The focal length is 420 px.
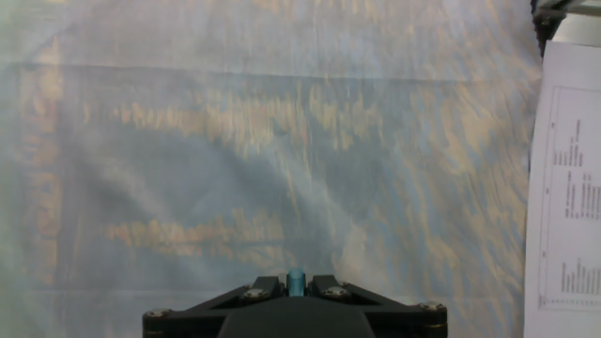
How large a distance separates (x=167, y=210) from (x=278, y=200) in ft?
0.339

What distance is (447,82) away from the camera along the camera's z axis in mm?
415

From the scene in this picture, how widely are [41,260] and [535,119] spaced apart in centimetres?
48.6

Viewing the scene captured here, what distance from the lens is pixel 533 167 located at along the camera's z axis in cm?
41.8

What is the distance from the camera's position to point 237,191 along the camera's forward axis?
0.400m

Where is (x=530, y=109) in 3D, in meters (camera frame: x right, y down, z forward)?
(0.222, -0.055, 0.417)

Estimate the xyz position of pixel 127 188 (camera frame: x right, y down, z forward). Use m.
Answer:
(-0.163, 0.021, 0.395)

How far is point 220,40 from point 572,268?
0.407 metres

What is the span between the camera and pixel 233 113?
0.402m

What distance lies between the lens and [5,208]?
0.388 meters

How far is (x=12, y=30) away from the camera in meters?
0.392

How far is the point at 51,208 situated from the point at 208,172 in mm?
146

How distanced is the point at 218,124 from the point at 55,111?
0.148m

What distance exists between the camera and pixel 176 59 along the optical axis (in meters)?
0.400

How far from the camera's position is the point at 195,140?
39.9cm

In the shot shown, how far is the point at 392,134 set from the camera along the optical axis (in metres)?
0.411

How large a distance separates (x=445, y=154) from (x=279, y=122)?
164mm

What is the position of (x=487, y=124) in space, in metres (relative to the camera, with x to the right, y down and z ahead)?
(0.180, -0.040, 0.415)
